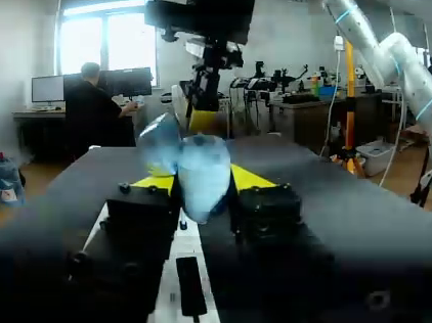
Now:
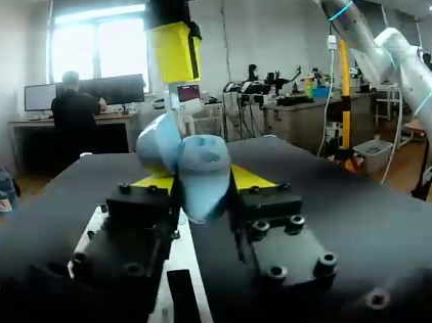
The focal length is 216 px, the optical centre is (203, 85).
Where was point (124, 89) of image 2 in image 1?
[131, 82]
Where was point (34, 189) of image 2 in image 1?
[40, 182]
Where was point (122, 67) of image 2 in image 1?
[130, 60]
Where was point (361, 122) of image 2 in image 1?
[366, 122]
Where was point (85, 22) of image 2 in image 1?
[94, 15]
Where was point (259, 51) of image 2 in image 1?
[267, 48]
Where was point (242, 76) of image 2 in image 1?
[249, 72]
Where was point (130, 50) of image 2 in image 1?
[138, 43]
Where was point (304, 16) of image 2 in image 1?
[312, 16]
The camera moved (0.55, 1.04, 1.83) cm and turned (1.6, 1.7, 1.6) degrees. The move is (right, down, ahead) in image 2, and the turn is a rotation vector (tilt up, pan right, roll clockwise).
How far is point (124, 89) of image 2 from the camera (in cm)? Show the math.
Same point in image 1: (131, 82)
Lens distortion: small
With the camera's turn undone = (131, 82) rotated by (-1.6, -1.7, -1.6) degrees = (124, 90)
Parallax in y = 90 - 89 = 1 px, too small to triangulate
Depth by eye ≈ 241.5 cm
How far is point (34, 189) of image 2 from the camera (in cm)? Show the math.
Same point in image 1: (40, 182)
Lens distortion: too large to triangulate
Depth by eye ≈ 152.7 cm
